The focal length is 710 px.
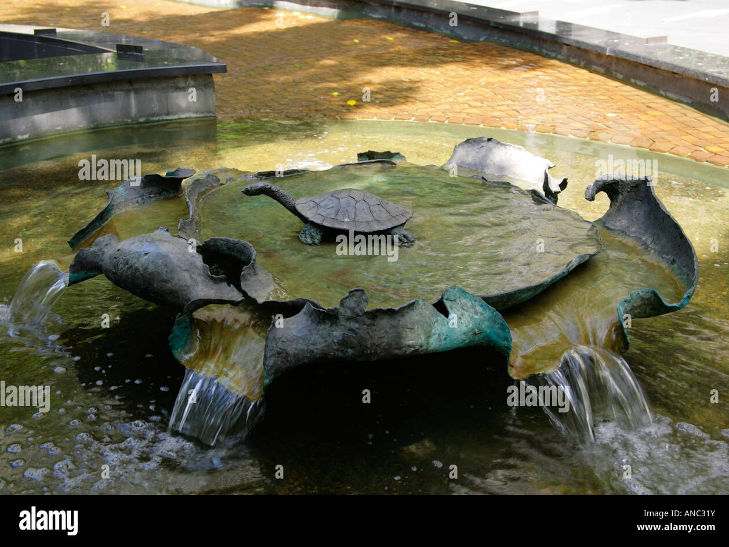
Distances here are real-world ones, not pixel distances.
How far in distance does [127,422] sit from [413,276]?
1649mm

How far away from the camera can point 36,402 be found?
3.65 m

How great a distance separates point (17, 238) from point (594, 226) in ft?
14.0

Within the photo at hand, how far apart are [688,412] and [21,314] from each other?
389 cm

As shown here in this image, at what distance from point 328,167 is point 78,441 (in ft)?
14.0

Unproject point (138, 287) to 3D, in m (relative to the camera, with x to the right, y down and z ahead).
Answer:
(-1.15, 0.07, 3.63)

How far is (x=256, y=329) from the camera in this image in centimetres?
363

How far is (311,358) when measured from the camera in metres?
3.15

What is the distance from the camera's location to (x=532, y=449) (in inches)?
133

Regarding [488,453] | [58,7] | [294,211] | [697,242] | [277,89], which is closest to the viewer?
[488,453]

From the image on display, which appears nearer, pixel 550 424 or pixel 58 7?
pixel 550 424

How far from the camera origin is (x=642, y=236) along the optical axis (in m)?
4.56

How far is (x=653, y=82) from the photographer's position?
32.1ft

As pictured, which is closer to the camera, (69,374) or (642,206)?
(69,374)

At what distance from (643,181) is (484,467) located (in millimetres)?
2393

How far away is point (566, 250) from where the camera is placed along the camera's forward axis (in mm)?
4179

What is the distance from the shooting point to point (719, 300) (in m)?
4.77

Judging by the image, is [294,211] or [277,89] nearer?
[294,211]

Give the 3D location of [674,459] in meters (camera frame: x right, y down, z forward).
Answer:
(1.45, 0.87, 3.33)

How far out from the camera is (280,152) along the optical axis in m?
7.47

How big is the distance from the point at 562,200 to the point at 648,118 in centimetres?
330

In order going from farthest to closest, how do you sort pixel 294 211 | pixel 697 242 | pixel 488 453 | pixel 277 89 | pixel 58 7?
pixel 58 7 → pixel 277 89 → pixel 697 242 → pixel 294 211 → pixel 488 453

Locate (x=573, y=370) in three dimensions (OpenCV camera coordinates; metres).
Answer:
(1.03, 0.47, 3.48)
